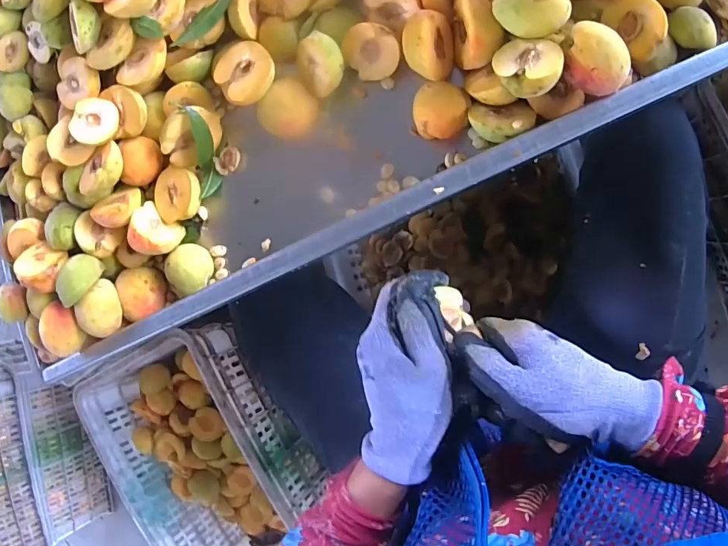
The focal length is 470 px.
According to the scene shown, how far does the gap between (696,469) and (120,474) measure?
35.55 inches

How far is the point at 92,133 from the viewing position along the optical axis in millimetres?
429

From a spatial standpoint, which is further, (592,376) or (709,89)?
(709,89)

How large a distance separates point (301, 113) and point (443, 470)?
0.352 meters

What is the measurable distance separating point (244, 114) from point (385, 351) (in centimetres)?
33.3

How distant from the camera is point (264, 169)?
49.5 cm

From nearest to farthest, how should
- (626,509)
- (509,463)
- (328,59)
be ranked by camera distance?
1. (626,509)
2. (509,463)
3. (328,59)

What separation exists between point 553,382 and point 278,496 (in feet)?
1.805

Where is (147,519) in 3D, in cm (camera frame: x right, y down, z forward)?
(-41.6, 48.8, 75.6)

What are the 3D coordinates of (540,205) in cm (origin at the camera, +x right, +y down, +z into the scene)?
(24.4, -9.1, 61.1)

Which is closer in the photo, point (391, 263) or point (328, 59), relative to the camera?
point (328, 59)

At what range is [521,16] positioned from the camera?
12.85 inches

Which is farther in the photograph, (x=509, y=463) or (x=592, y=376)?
(x=509, y=463)

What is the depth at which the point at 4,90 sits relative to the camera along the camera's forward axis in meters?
0.465

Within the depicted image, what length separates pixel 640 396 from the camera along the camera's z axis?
255mm

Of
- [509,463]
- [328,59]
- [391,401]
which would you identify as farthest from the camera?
[328,59]

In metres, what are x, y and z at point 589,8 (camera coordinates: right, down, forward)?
(0.216, -0.247, 0.356)

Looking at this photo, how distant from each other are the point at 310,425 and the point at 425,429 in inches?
9.93

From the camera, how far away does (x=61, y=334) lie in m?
0.478

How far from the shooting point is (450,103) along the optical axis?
398 millimetres

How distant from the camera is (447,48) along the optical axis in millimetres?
408

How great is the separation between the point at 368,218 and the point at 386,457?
19.7cm

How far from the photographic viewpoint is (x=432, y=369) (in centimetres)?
29.8
